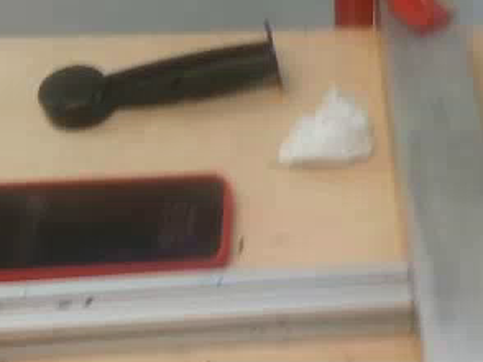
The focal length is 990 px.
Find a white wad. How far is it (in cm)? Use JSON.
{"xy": [329, 132], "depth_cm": 59.4}
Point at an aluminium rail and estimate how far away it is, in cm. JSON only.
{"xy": [112, 305], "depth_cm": 50.3}
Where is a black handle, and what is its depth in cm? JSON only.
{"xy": [160, 78], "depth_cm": 63.3}
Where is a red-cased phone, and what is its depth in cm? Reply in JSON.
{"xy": [94, 226], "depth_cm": 55.4}
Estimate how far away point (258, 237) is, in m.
0.564
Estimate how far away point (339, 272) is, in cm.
51.5
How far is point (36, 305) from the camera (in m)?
0.503
